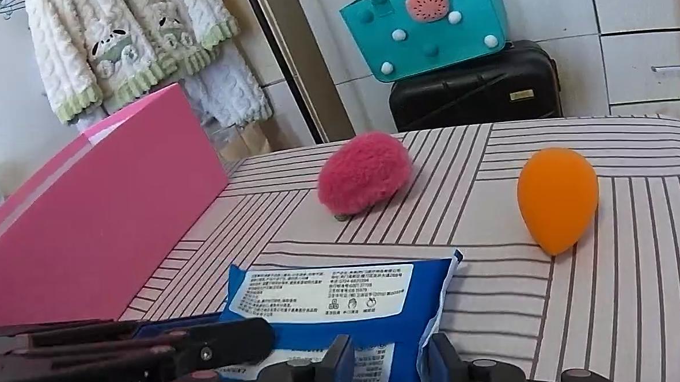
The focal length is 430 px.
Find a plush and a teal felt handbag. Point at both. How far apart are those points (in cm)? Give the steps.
Plush: pixel (372, 164), depth ≈ 25.1 cm
Teal felt handbag: pixel (430, 19), depth ≈ 75.2 cm
Difference across the image ≈ 41.4 cm
Depth difference = 75.2 − 25.1 = 50.1 cm
Straight-line distance = √(difference across the image² + depth difference²) = √(41.4² + 50.1²) = 65.0 cm
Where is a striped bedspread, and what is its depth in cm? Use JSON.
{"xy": [660, 302], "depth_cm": 15.0}
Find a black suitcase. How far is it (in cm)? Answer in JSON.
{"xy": [513, 83], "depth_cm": 77.4}
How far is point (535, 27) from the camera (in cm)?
87.3
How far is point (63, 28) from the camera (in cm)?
70.9
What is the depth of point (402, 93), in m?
0.857
